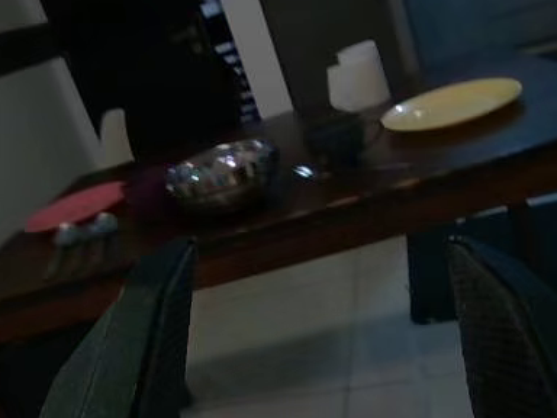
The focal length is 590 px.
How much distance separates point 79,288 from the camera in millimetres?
774

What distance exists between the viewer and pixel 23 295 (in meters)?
0.788

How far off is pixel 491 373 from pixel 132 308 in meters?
0.055

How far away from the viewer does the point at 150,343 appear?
0.078 m

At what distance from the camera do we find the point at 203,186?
79.1 cm

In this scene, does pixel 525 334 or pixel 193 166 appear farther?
pixel 193 166

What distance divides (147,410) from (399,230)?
0.644 metres

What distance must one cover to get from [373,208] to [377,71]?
1.687 feet

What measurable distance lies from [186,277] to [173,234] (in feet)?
2.283

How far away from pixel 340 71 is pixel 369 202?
0.517m

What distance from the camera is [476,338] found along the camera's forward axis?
10.3cm

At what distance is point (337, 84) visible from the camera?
1.143m

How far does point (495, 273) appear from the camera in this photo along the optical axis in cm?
9.5

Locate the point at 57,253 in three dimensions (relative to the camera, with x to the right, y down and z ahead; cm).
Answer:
(-33.5, 6.6, 88.7)

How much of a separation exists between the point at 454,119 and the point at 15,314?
0.670 metres

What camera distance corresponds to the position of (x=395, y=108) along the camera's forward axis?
0.963m

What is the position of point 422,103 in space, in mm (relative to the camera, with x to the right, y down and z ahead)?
(232, -171, 968)

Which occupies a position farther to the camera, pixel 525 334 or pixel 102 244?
pixel 102 244

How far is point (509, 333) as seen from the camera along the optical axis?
87 mm

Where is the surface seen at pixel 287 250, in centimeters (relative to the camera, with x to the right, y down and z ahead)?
(1.0, 4.9, 71.7)
